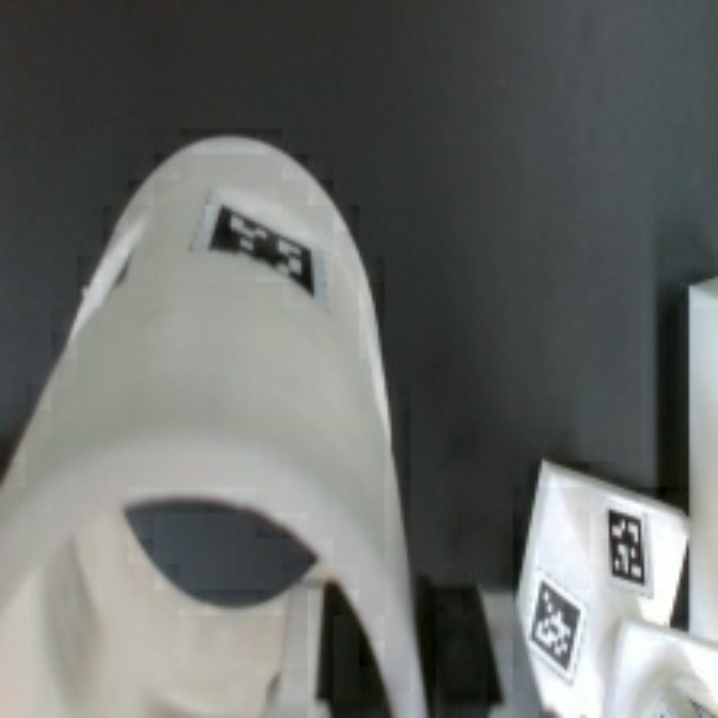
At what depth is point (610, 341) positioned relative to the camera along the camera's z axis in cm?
26.8

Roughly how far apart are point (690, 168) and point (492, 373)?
0.117 m

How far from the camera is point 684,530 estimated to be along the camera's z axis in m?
0.276

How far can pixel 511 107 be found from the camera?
0.808 feet

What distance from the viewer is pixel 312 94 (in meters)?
0.235

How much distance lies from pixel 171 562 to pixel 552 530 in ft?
0.645

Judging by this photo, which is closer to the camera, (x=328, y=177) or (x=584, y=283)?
(x=328, y=177)

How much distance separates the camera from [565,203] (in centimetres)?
25.6

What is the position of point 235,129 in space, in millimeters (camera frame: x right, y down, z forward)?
(-59, -58, 233)

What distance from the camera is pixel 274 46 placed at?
0.231 m

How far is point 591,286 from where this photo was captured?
0.864 ft

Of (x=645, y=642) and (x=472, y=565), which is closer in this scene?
(x=645, y=642)

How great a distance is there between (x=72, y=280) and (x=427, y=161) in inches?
6.66

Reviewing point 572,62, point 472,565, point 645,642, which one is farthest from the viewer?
point 472,565

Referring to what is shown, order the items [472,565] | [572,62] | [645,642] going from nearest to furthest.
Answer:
[645,642] → [572,62] → [472,565]

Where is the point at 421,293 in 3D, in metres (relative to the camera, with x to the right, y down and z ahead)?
(0.029, -0.017, 0.254)

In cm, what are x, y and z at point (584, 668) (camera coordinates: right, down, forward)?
(11.8, 9.4, 27.1)

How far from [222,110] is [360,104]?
0.063 metres

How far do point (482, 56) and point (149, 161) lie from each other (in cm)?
15.7

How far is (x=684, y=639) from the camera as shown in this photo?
0.724 ft

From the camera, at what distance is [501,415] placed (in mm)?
267

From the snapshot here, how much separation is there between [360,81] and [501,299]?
0.308 feet

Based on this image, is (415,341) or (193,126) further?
(415,341)
